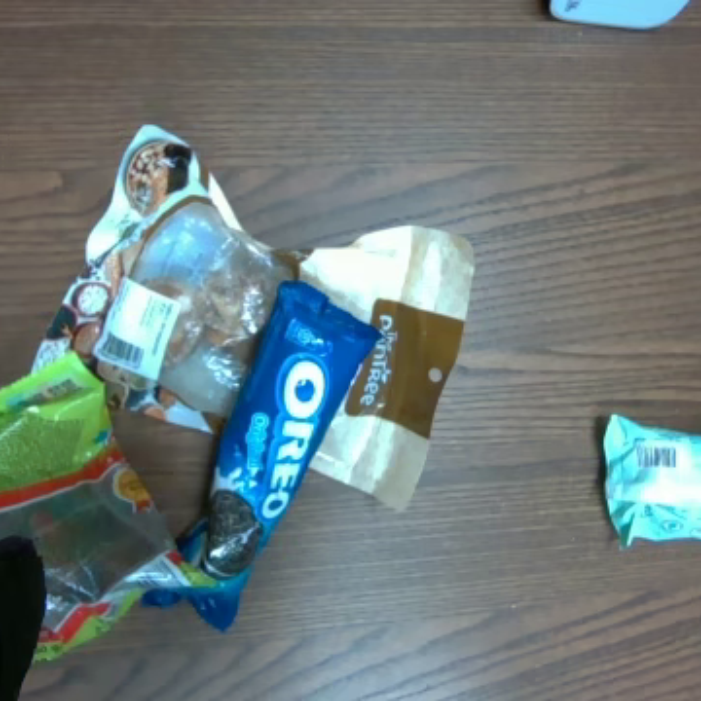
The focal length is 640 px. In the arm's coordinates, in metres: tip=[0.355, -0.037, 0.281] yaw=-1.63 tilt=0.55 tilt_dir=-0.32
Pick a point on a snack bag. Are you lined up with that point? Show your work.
Snack bag: pixel (20, 474)
Going straight down, the gripper lands at: (291, 450)
Gap right in the image ≈ -0.133 m
Gap up in the image ≈ -0.012 m
Image right, in the arm's axes = (cos(yaw), sin(yaw)) = (cos(-1.63), sin(-1.63)) = (-0.059, -0.998)
Image up, in the arm's axes = (-sin(yaw), cos(yaw)) = (0.998, -0.059)
Move = gap right · image right + gap up · image up = -0.133 · (-0.059, -0.998) + (-0.012) · (0.998, -0.059) = (-0.004, 0.133) m
New position = tip + move = (0.355, -0.037) + (-0.004, 0.133) = (0.351, 0.096) m
Distance to move = √((-0.004)² + 0.133²) = 0.133 m
Lined up (within 0.02 m)? 0.133 ≥ 0.02, so no
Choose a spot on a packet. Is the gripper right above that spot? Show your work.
Packet: pixel (696, 485)
Going straight down, the gripper lands at: (291, 450)
Gap right in the image ≈ 0.247 m
Gap up in the image ≈ -0.024 m
Image right, in the arm's axes = (cos(yaw), sin(yaw)) = (cos(-1.63), sin(-1.63)) = (-0.059, -0.998)
Image up, in the arm's axes = (-sin(yaw), cos(yaw)) = (0.998, -0.059)
Move = gap right · image right + gap up · image up = 0.247 · (-0.059, -0.998) + (-0.024) · (0.998, -0.059) = (-0.039, -0.245) m
New position = tip + move = (0.355, -0.037) + (-0.039, -0.245) = (0.316, -0.282) m
Distance to move = √((-0.039)² + (-0.245)²) = 0.248 m
Lined up (within 0.02 m)? 0.248 ≥ 0.02, so no
